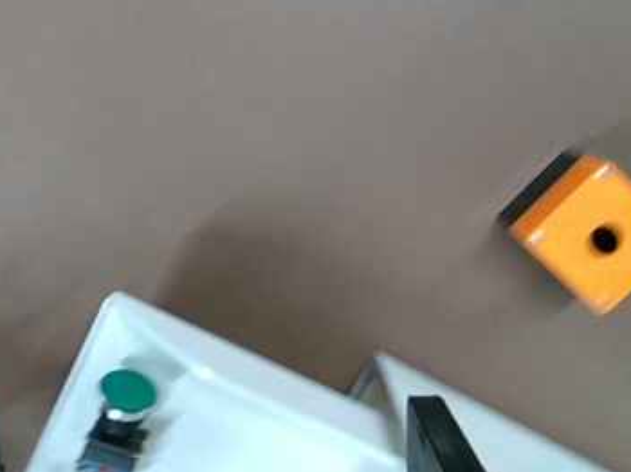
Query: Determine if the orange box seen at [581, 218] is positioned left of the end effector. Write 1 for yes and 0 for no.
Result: 0
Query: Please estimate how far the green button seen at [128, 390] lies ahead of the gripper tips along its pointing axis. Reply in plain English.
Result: The along-axis distance from the fingertips to the green button seen at [128, 390] works out to 27 cm.
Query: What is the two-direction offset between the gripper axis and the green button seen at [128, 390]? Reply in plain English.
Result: The in-plane displacement from the gripper axis to the green button seen at [128, 390] amounts to 6 cm to the left and 12 cm down.
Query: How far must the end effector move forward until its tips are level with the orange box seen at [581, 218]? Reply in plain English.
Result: Depth-wise, along the approach, the orange box seen at [581, 218] lies in front of the fingers by 29 cm.
